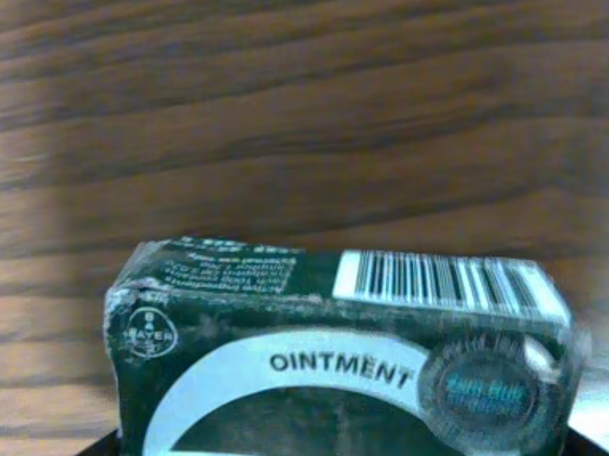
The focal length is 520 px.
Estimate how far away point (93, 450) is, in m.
0.08
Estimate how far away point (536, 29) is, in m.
0.07
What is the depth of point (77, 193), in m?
0.09
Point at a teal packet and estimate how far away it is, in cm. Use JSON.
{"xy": [348, 380], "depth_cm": 6.9}
